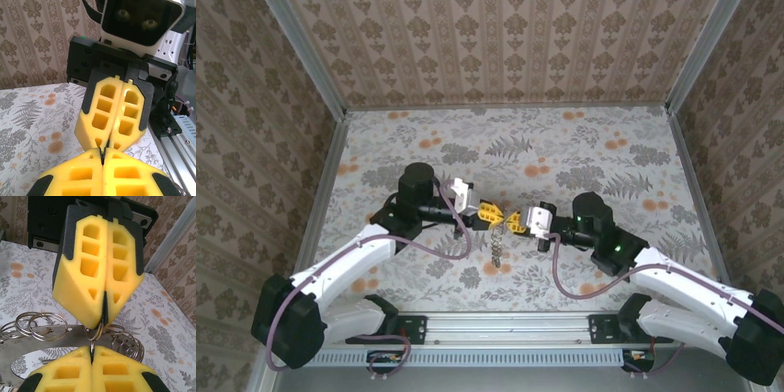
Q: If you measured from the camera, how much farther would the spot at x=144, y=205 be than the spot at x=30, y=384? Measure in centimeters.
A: 7.7
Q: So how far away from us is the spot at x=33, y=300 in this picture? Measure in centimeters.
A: 40.5
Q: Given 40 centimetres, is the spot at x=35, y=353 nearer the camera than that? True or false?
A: true
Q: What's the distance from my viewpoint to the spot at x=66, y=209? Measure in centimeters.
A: 11.3
